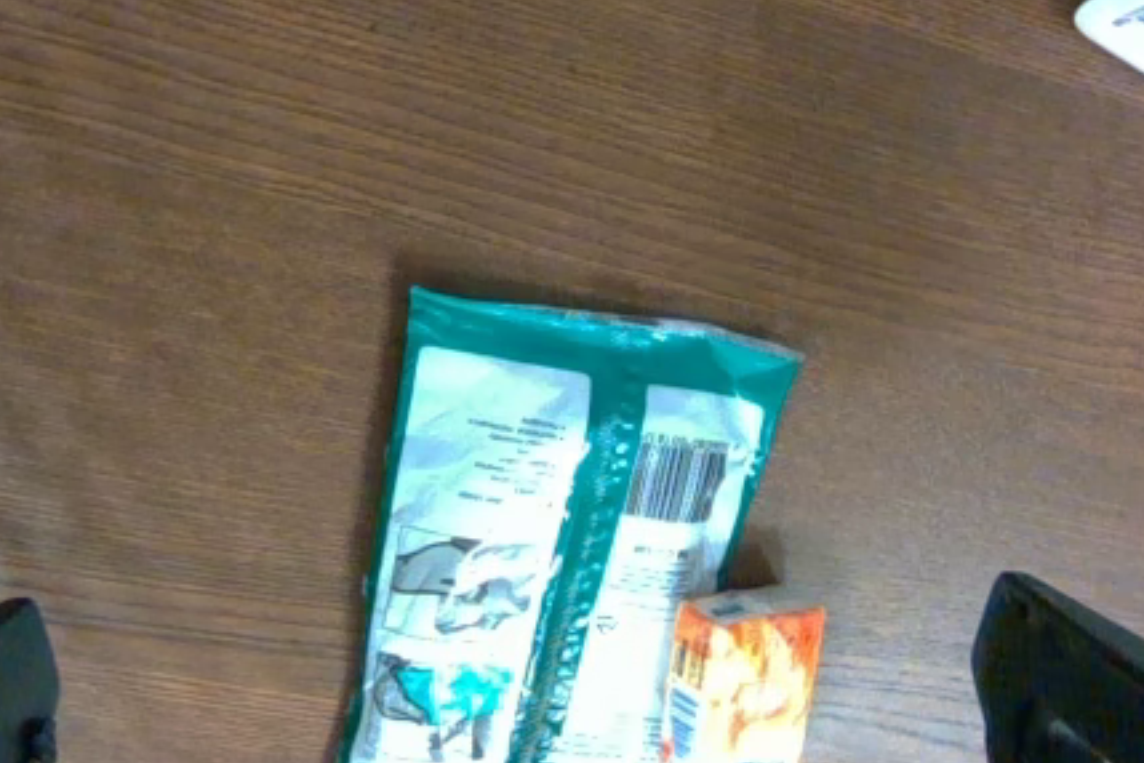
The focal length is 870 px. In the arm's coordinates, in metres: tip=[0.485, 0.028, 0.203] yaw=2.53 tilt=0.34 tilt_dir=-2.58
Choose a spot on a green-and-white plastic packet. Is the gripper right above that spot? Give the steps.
Green-and-white plastic packet: at (585, 425)
Going straight down, the gripper lands at: (415, 355)
Offset right in the picture ~ 0.057 m
Offset up in the picture ~ -0.024 m
Picture right, in the arm's axes = (cos(yaw), sin(yaw)) = (cos(2.53), sin(2.53)) = (-0.819, 0.574)
Picture up, in the arm's axes = (-sin(yaw), cos(yaw)) = (-0.574, -0.819)
Move = offset right * picture right + offset up * picture up = 0.057 * (-0.819, 0.574) + (-0.024) * (-0.574, -0.819) = (-0.033, 0.052) m
Goal = tip + move = (0.485, 0.028) + (-0.033, 0.052) = (0.452, 0.080) m
Distance to move = sqrt((-0.033)**2 + 0.052**2) = 0.062 m
Lined up (within 0.02 m)? 0.062 >= 0.02, so no
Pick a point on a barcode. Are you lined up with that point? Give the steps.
Barcode: at (681, 465)
Going straight down, the gripper lands at: (415, 355)
Offset right in the picture ~ 0.093 m
Offset up in the picture ~ -0.041 m
Picture right, in the arm's axes = (cos(yaw), sin(yaw)) = (cos(2.53), sin(2.53)) = (-0.819, 0.574)
Picture up, in the arm's axes = (-sin(yaw), cos(yaw)) = (-0.574, -0.819)
Move = offset right * picture right + offset up * picture up = 0.093 * (-0.819, 0.574) + (-0.041) * (-0.574, -0.819) = (-0.053, 0.087) m
Goal = tip + move = (0.485, 0.028) + (-0.053, 0.087) = (0.432, 0.115) m
Distance to move = sqrt((-0.053)**2 + 0.087**2) = 0.102 m
Lined up (within 0.02 m)? 0.102 >= 0.02, so no
